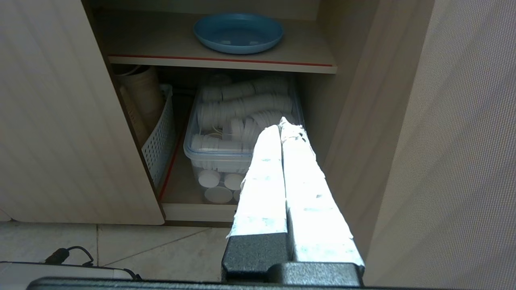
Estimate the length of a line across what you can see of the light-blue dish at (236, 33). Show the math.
Physical size ≈ 19.3 cm
Endpoints: (195, 33), (282, 33)
Size in the image = 282 − 195 = 87 px
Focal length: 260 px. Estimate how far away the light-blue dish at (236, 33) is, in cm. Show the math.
Distance from the camera = focal length × physical size ÷ size in the image = 260 × 19.3 ÷ 87 = 57.7 cm
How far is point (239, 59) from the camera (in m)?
0.518
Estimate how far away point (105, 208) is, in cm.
67.6
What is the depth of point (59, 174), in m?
0.574
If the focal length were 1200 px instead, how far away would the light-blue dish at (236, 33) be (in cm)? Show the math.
Distance from the camera = focal length × physical size ÷ size in the image = 1200 × 19.3 ÷ 87 = 266.2 cm
